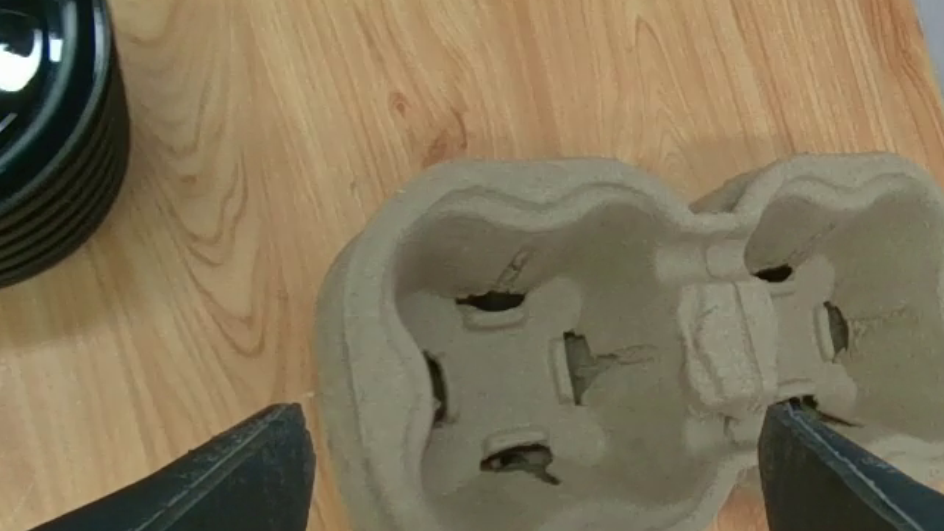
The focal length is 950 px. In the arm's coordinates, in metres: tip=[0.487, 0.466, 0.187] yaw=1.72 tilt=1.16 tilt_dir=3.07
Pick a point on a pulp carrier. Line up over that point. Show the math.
Pulp carrier: at (650, 352)
Where the gripper would land: (367, 471)
Offset right in the picture ≈ 0.079 m
Offset up in the picture ≈ 0.036 m
Picture right, in the arm's axes = (cos(yaw), sin(yaw)) = (cos(1.72), sin(1.72)) = (-0.149, 0.989)
Picture up, in the arm's axes = (-sin(yaw), cos(yaw)) = (-0.989, -0.149)
Move = offset right × picture right + offset up × picture up = 0.079 × (-0.149, 0.989) + 0.036 × (-0.989, -0.149) = (-0.047, 0.073) m
Target = tip + move = (0.487, 0.466) + (-0.047, 0.073) = (0.440, 0.539) m
Length of the move = √((-0.047)² + 0.073²) = 0.087 m
Already lined up (within 0.02 m)? 0.087 ≥ 0.02, so no
